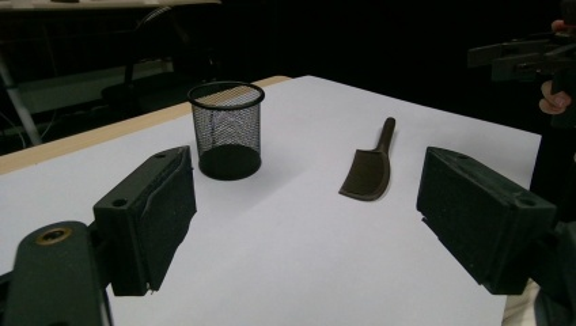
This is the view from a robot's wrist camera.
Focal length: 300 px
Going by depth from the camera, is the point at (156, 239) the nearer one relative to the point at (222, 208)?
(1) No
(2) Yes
2
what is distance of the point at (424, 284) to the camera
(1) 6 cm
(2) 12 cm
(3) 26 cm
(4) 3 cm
3
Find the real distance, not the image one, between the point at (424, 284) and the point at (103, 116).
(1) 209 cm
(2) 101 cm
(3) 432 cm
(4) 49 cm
1
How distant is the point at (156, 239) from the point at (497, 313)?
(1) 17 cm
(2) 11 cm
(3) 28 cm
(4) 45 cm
3
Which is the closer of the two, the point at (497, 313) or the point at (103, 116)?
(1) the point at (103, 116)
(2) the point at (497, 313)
2
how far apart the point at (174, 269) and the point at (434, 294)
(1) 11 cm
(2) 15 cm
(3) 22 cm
3
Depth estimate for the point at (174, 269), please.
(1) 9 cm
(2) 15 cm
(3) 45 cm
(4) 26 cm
4
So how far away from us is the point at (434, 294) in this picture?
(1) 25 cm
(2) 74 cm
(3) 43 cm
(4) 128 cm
1
